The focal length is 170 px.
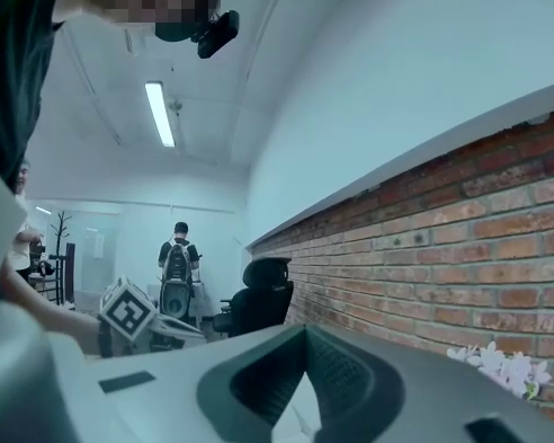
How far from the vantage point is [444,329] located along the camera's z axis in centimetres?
28.5

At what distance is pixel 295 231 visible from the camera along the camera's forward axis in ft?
4.371

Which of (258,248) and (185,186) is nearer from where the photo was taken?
(258,248)

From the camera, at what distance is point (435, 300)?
1.103 feet

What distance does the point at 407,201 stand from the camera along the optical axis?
0.480m

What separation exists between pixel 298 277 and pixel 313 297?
9.07 inches

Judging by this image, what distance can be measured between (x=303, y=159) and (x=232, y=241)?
2.602 m

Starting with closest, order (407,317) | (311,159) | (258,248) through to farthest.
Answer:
(407,317)
(311,159)
(258,248)

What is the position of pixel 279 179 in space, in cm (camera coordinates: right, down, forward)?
(1.9, -33.3, 135.4)

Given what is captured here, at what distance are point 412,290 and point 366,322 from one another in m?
0.264

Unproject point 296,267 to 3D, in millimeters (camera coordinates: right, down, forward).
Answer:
(147, 353, 1260)

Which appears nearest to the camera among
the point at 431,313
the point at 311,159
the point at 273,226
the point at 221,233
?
the point at 431,313

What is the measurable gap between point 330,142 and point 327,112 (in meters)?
0.204

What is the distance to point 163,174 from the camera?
10.405 ft

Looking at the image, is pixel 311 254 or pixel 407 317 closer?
pixel 407 317

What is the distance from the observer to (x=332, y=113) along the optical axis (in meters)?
0.723

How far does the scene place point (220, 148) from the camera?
10.897ft

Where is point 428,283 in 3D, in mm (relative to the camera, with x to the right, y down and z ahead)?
(449, 178, 369)

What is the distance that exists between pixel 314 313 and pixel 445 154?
102.9 cm

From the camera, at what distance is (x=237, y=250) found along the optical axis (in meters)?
3.233

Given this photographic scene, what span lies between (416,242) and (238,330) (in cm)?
86.9

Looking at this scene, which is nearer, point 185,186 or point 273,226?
point 273,226

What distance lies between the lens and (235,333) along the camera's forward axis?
751mm
